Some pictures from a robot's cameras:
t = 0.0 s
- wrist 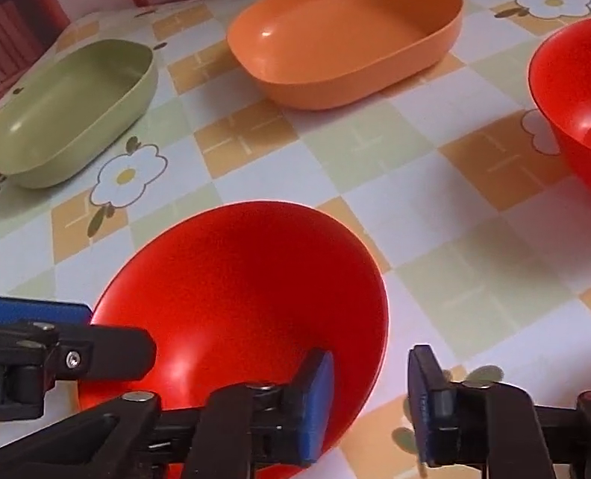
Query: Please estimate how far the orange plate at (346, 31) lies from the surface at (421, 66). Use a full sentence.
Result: The surface at (421, 66) lies at a distance from the orange plate at (346, 31) of about 0.092 meters.
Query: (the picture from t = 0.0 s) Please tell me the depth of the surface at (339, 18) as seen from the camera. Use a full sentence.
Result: The camera sees the surface at (339, 18) at a depth of 0.397 meters.
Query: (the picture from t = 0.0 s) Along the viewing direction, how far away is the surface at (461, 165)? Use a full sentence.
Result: The camera is separated from the surface at (461, 165) by 0.273 meters.
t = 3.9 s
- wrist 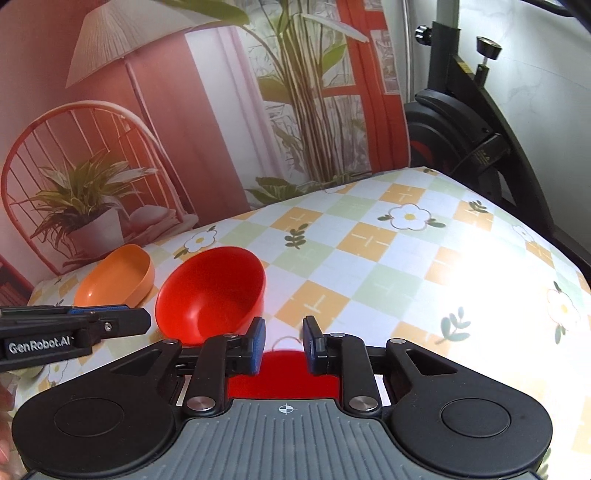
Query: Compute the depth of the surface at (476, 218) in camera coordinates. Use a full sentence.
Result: Looking through the camera, the surface at (476, 218) is about 0.303 meters away.
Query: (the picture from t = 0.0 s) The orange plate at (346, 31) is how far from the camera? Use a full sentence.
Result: The distance from the camera to the orange plate at (346, 31) is 0.384 meters.
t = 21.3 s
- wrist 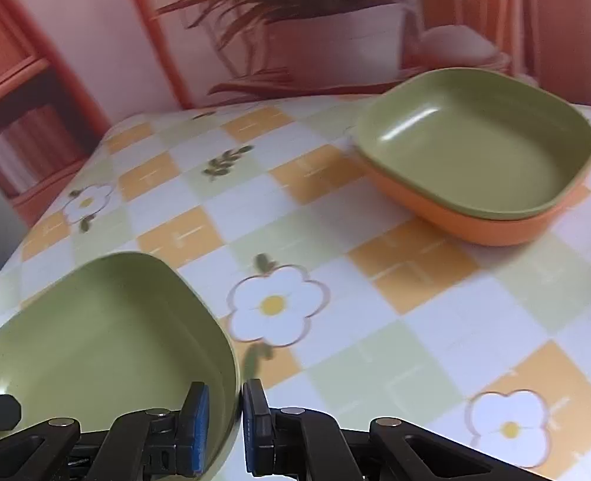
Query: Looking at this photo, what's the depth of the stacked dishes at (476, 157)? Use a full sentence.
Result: The depth at the stacked dishes at (476, 157) is 0.285 meters.
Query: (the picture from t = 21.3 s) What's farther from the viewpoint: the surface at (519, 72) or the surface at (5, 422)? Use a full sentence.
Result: Between the surface at (519, 72) and the surface at (5, 422), the one lying at greater depth is the surface at (519, 72).
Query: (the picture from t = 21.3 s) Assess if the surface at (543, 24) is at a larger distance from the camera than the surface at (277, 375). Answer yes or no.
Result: yes
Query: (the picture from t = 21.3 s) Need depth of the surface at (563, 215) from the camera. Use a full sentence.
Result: From the lens, the surface at (563, 215) is about 0.243 meters away.
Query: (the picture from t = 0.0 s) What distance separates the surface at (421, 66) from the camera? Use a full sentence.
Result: The range from the camera to the surface at (421, 66) is 0.315 meters.
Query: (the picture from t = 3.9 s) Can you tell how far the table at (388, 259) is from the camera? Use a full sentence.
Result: Looking through the camera, the table at (388, 259) is about 0.297 meters away.
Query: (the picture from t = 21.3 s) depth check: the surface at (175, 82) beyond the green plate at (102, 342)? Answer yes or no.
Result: yes
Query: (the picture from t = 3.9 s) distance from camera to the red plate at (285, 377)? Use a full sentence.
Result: The range from the camera to the red plate at (285, 377) is 0.175 meters.
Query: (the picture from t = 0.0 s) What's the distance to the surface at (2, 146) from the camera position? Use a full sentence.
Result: Along the camera's viewing axis, the surface at (2, 146) is 0.406 meters out.
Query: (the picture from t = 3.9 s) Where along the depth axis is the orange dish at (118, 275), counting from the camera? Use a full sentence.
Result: The orange dish at (118, 275) appears at a camera distance of 0.409 meters.
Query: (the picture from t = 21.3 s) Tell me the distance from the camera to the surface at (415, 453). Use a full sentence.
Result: The camera's distance to the surface at (415, 453) comes out to 0.080 meters.
